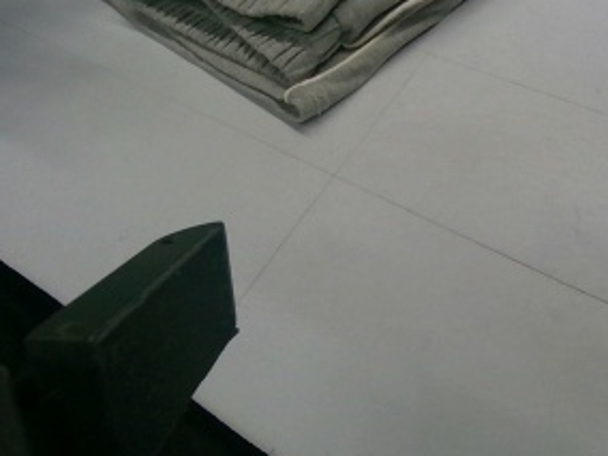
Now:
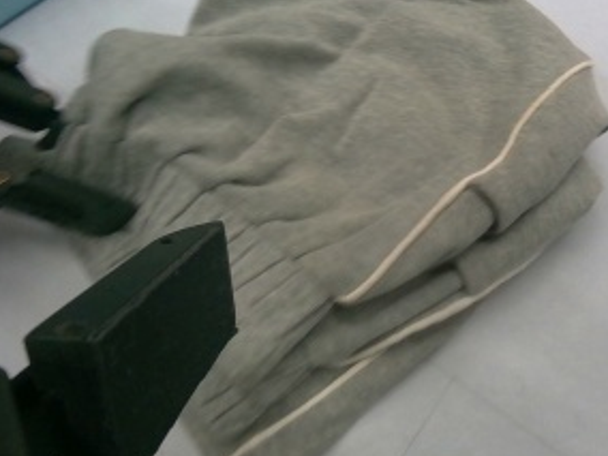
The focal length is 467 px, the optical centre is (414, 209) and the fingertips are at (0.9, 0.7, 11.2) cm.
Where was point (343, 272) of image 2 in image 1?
out of view
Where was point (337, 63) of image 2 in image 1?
out of view
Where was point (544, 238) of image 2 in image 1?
out of view
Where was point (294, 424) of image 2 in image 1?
[332, 73]
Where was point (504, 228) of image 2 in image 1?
out of view
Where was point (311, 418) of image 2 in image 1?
[343, 69]
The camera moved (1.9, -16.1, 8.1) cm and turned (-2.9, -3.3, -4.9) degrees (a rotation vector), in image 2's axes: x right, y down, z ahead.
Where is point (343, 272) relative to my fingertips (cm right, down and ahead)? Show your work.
Same point in image 1: out of view, so can't triangulate
Estimated depth ≈ 14.7 cm
Right of the camera = (x - centre x) × depth / focal length = (343 - 414) × 14.7 / 467 = -2.2 cm
Down from the camera = (y - centre y) × depth / focal length = (272 - 209) × 14.7 / 467 = 2.0 cm
From the fingertips = (right, down, depth) - fingertips = (-2.2, 2.0, 14.7) - (0.9, 0.7, 11.2) = (-3.1, 1.3, 3.5) cm
Between the fingers? no
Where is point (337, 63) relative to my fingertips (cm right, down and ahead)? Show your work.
Same point in image 1: out of view, so can't triangulate
Estimated depth ≈ 21.7 cm
Right of the camera = (x - centre x) × depth / focal length = (337 - 414) × 21.7 / 467 = -3.6 cm
Down from the camera = (y - centre y) × depth / focal length = (63 - 209) × 21.7 / 467 = -6.8 cm
From the fingertips = (right, down, depth) - fingertips = (-3.6, -6.8, 21.7) - (0.9, 0.7, 11.2) = (-4.5, -7.5, 10.5) cm
Between the fingers? no
